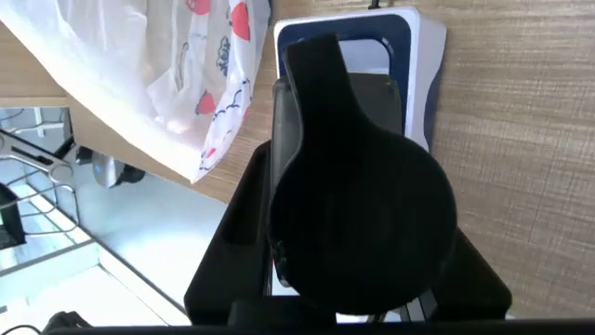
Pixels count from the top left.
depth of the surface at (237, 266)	7.7 centimetres.
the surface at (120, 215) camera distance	209.9 centimetres.
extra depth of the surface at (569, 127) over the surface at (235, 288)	9.5 centimetres.
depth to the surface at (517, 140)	18.2 centimetres.
